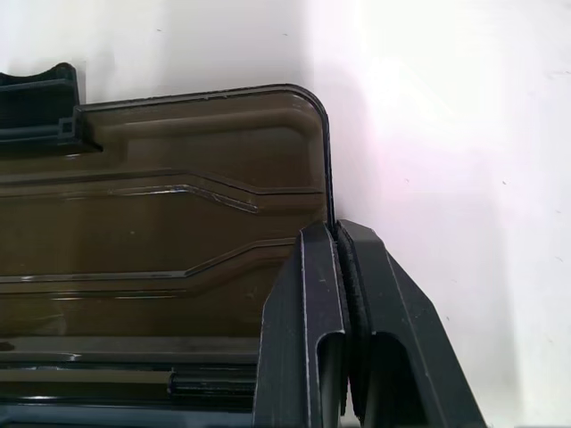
the point at column 147, row 38 depth from viewpoint - 12.7 centimeters
straight-line distance the translucent smoky-brown plastic lid near column 160, row 232 to the point at column 271, row 36 - 7.6 centimeters
the translucent smoky-brown plastic lid near column 160, row 232 distance from viewpoint - 11.1 centimeters
the point at column 563, row 263 distance from viewpoint - 9.9 centimeters
